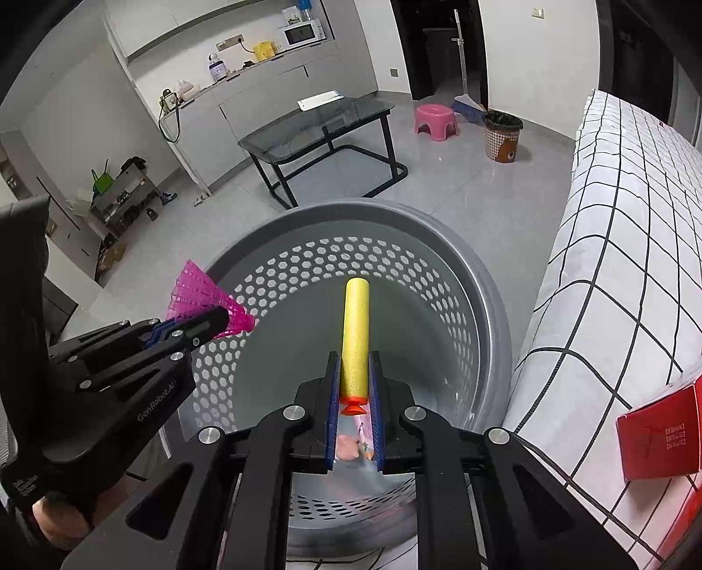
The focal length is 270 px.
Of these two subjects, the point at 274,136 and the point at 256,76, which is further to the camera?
the point at 256,76

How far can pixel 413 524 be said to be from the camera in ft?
0.272

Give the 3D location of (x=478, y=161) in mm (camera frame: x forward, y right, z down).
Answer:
(1344, 755, -830)

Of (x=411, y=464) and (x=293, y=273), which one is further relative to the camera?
(x=293, y=273)

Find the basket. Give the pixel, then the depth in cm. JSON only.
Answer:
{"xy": [351, 211], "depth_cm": 22.0}

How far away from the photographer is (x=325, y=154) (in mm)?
1703

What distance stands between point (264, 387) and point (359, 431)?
13.8 centimetres

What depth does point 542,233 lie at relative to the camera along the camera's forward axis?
3.259 ft

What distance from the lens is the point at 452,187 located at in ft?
4.132

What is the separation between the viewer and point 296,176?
1653 millimetres

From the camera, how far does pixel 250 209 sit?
1595mm

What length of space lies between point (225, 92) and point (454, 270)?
2.259 m

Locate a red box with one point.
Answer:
[658, 434]

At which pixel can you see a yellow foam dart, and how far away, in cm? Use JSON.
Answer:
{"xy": [356, 333], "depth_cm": 12.5}

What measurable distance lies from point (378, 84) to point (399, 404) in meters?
3.190

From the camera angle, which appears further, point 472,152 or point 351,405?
point 472,152

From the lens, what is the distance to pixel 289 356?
0.317 metres

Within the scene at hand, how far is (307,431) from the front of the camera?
2.97 inches

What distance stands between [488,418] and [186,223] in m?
2.275

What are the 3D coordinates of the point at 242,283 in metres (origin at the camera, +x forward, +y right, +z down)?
(0.255, -0.110, -0.016)
